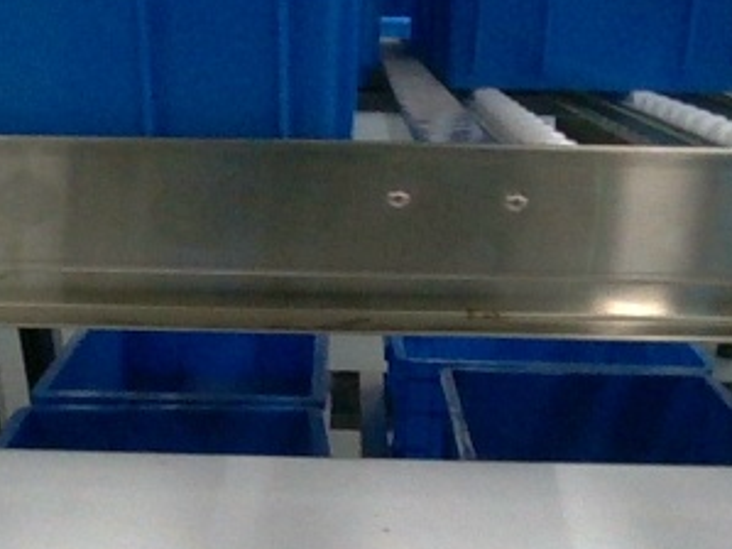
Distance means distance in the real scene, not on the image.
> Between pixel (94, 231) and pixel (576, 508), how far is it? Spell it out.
Two hundred ninety-five millimetres
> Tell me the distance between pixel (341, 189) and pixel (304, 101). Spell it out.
Forty-nine millimetres
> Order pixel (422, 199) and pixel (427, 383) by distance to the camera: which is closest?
Pixel (422, 199)
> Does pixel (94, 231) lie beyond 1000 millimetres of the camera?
Nope
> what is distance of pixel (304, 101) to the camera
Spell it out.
Four hundred ninety-nine millimetres
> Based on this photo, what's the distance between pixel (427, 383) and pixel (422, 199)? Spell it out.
Eight hundred four millimetres
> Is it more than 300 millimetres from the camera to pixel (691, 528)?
Yep
